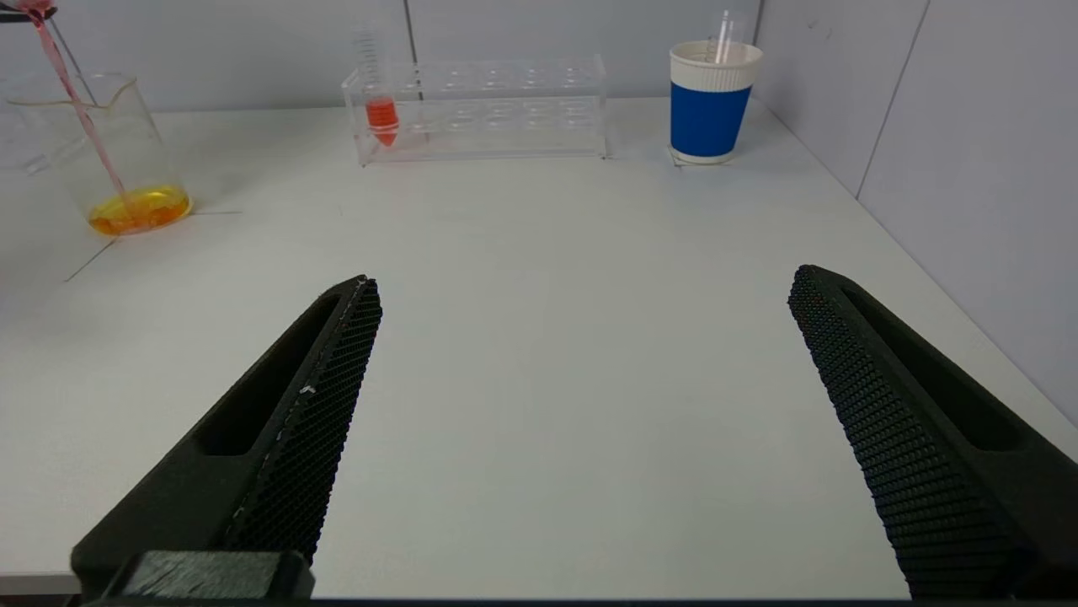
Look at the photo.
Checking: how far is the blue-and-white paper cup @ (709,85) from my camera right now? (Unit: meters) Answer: 0.450 m
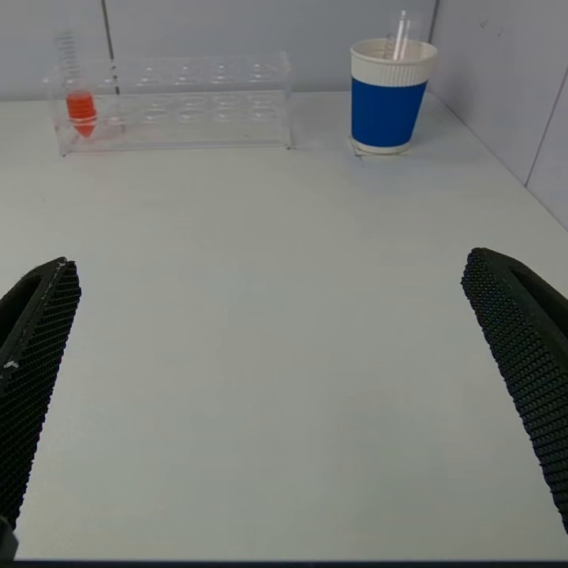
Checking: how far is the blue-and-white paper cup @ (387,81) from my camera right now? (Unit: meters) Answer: 0.451 m
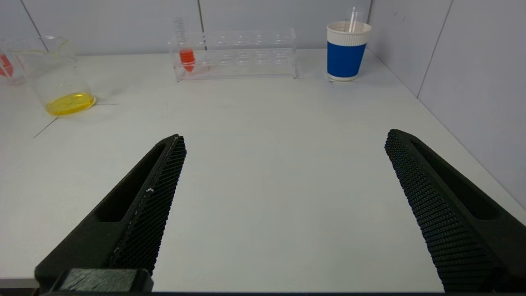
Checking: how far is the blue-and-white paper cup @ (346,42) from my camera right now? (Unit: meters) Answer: 0.453 m
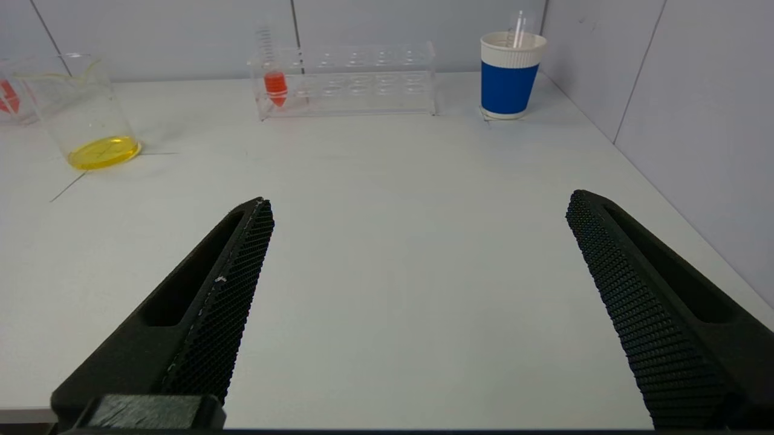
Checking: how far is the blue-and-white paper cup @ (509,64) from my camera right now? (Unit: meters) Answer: 0.455 m
